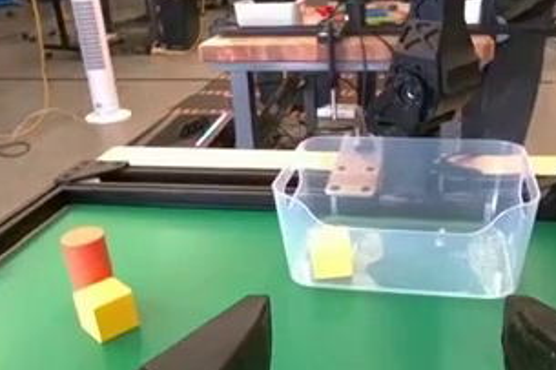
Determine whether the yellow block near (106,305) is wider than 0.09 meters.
No
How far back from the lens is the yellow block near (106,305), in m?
Close to 0.398 meters.
